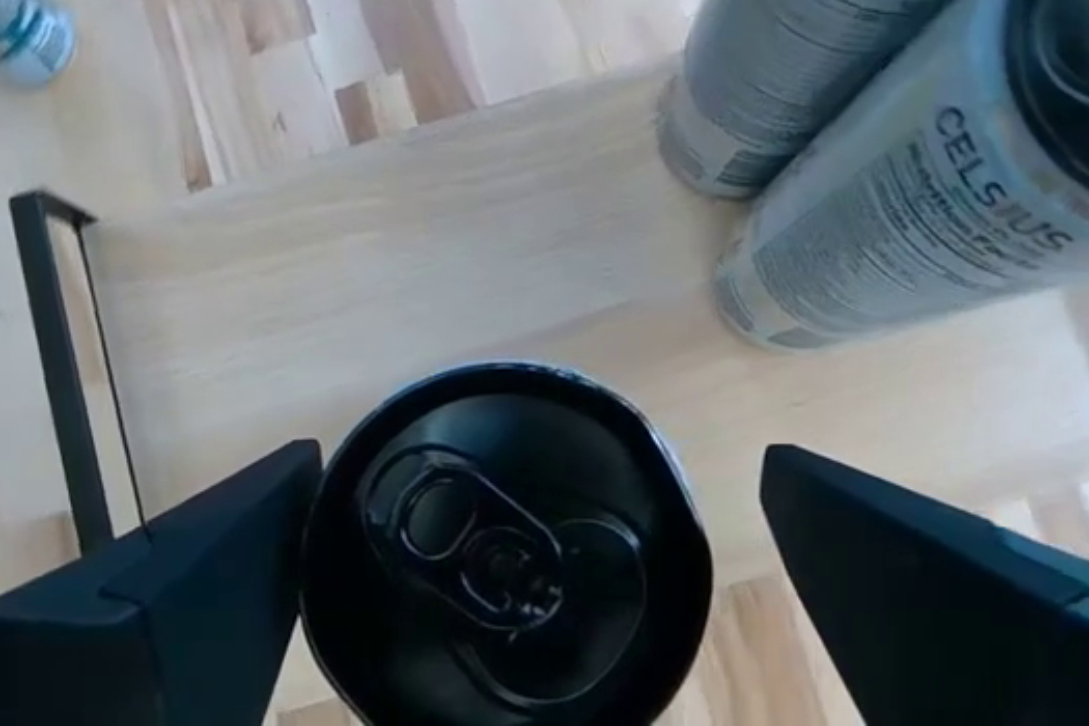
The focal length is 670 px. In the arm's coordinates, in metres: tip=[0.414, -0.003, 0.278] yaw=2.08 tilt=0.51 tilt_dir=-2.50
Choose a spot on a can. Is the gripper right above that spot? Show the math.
Can: pixel (511, 544)
Going straight down, the gripper lands at: (561, 466)
Error right in the picture: about -0.006 m
Error up in the picture: about -0.009 m
Picture right, in the arm's axes = (cos(yaw), sin(yaw)) = (cos(2.08), sin(2.08)) = (-0.487, 0.873)
Picture up, in the arm's axes = (-sin(yaw), cos(yaw)) = (-0.873, -0.487)
Move = error right * picture right + error up * picture up = -0.006 * (-0.487, 0.873) + (-0.009) * (-0.873, -0.487) = (0.011, -0.001) m
New position = tip + move = (0.414, -0.003) + (0.011, -0.001) = (0.425, -0.004) m
Length of the move = sqrt(0.011^2 + (-0.001)^2) = 0.011 m
Lined up (within 0.02 m)? 0.011 < 0.02, so yes
